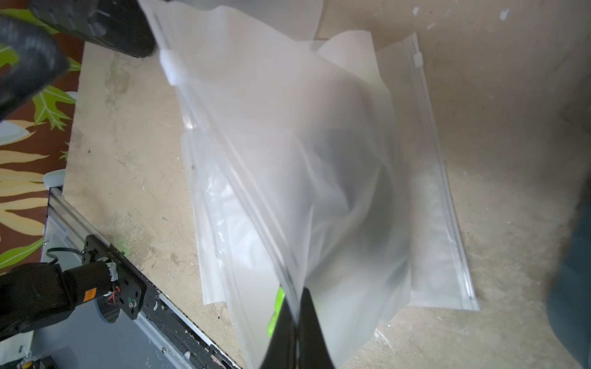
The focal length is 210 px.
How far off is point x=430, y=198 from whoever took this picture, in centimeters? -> 20.6 cm or so.
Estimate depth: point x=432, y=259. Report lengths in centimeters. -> Estimated at 20.7 cm.
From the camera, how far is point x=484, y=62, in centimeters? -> The camera is 18.6 cm from point x=484, y=62.
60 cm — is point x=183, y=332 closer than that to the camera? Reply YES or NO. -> YES
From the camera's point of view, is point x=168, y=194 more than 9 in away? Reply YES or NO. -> YES
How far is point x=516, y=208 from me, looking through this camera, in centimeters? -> Roughly 18.1 cm from the viewpoint.
